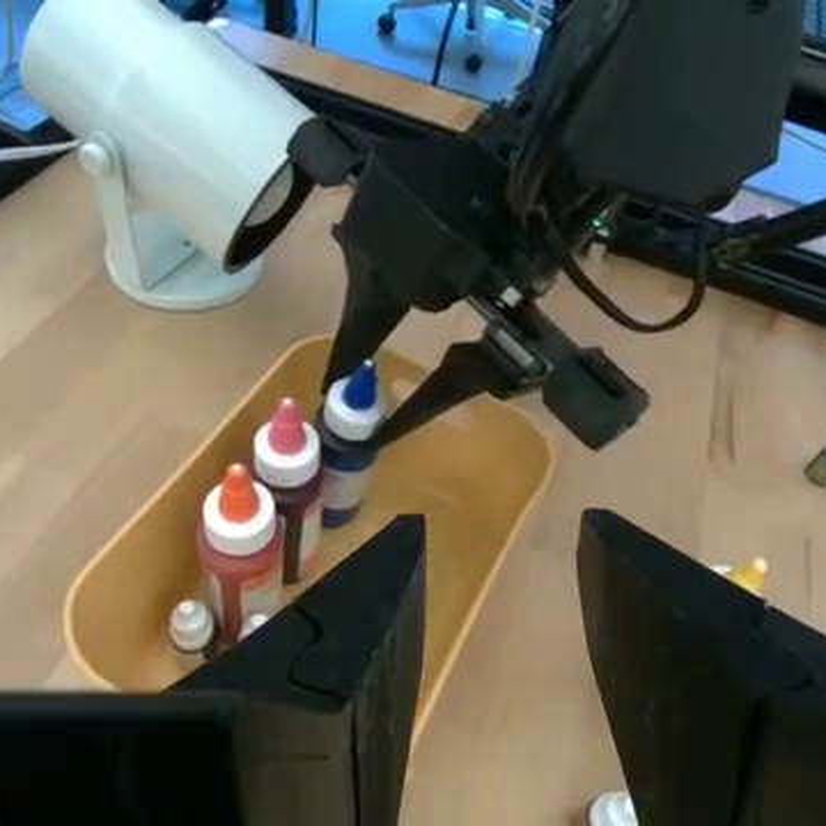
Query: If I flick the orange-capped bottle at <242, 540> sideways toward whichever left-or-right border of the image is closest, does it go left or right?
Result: left
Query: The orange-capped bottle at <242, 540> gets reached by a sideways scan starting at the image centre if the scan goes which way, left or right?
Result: left
